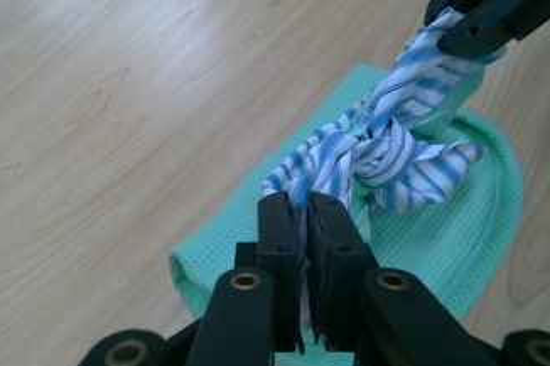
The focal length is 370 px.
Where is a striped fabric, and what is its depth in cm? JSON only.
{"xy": [410, 172], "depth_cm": 14.0}
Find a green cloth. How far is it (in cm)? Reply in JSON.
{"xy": [444, 242], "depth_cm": 18.0}
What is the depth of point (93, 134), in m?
0.24
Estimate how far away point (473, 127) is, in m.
0.20
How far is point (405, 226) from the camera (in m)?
0.18
